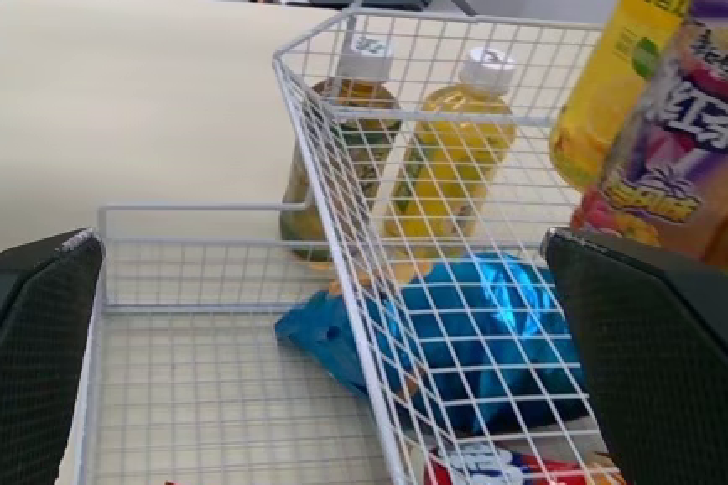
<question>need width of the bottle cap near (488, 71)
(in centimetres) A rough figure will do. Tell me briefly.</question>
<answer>3 cm, roughly.</answer>
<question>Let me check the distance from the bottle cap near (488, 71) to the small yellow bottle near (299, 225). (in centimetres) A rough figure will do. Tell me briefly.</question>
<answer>Straight line: 14 cm.</answer>
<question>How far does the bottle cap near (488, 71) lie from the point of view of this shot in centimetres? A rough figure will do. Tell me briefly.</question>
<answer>37 cm from the camera.</answer>
